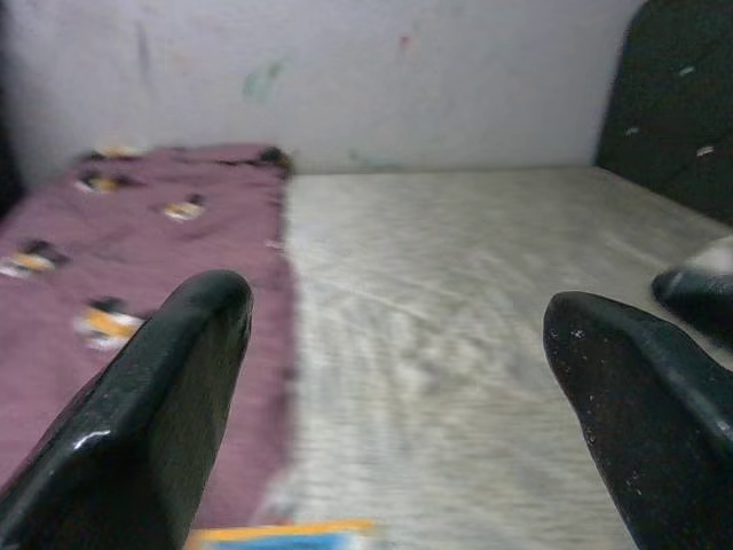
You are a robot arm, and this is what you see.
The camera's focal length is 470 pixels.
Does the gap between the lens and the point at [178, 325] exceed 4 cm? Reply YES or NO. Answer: YES
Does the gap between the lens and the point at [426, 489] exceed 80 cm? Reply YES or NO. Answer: NO
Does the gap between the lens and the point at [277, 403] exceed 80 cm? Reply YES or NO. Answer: NO
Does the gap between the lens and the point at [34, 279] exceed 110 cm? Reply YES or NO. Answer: NO
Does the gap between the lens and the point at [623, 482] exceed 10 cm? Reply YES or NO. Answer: NO
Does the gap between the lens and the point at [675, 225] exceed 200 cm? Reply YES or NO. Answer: NO
